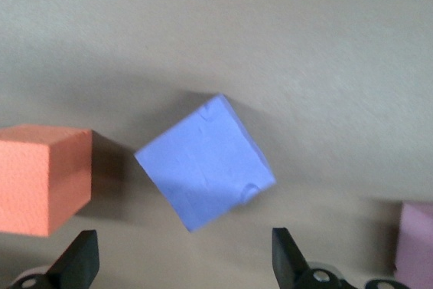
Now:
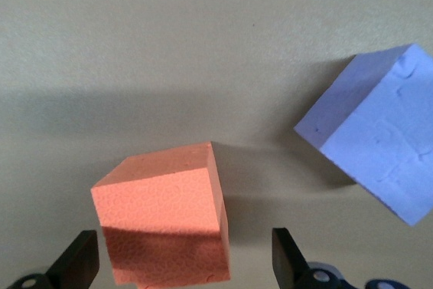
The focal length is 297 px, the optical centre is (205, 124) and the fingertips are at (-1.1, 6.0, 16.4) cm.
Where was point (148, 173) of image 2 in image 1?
[9, 138]
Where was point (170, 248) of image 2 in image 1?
[7, 199]
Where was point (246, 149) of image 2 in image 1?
[120, 145]
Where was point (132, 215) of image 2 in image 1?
out of view
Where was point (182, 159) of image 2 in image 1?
[48, 135]
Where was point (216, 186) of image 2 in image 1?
[70, 164]
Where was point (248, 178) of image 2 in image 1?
[115, 169]
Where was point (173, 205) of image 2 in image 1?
[17, 167]
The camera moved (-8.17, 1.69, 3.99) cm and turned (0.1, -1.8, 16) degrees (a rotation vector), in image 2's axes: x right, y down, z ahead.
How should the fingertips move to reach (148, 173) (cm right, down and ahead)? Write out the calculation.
Match in image 1: (9, 138)
Lens distortion: small
Without the rotation = (9, 138) rotated by (-0.1, 1.8, -16) degrees = (33, 189)
Disparity in x = 33 - 148 = -115 px
Pixels from centre = 33 - 205 = -172 px
Depth = (focal length × move right - pixels from centre × move ahead) / disparity = (297 × (-8.17) - (-172) × 3.99) / (-115) = (-2426.49 - (-686.28)) / (-115) = -1740.21 / (-115) = 15.1 cm
Right of the camera = (x - centre x) × depth / focal length = (148 - 205) × 15.1 / 297 = -2.9 cm
Down from the camera = (y - centre y) × depth / focal length = (173 - 124) × 15.1 / 297 = 2.5 cm
Offset = (right, down, depth) - fingertips = (-2.9, 2.5, 15.1) - (-1.1, 6.0, 16.4) = (-1.8, -3.5, -1.3) cm
Between the fingers? no
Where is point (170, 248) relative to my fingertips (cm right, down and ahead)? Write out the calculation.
Match in image 1: (7, 199)
Lens distortion: small
Without the rotation = (7, 199) rotated by (-0.1, 1.8, -16) degrees = (48, 248)
Disparity in x = 48 - 170 = -122 px
Pixels from centre = 48 - 205 = -157 px
Depth = (focal length × move right - pixels from centre × move ahead) / disparity = (297 × (-8.17) - (-157) × 3.99) / (-122) = (-2426.49 - (-626.43)) / (-122) = -1800.06 / (-122) = 14.8 cm
Right of the camera = (x - centre x) × depth / focal length = (170 - 205) × 14.8 / 297 = -1.7 cm
Down from the camera = (y - centre y) × depth / focal length = (248 - 124) × 14.8 / 297 = 6.2 cm
Offset = (right, down, depth) - fingertips = (-1.7, 6.2, 14.8) - (-1.1, 6.0, 16.4) = (-0.6, 0.2, -1.6) cm
Between the fingers? yes
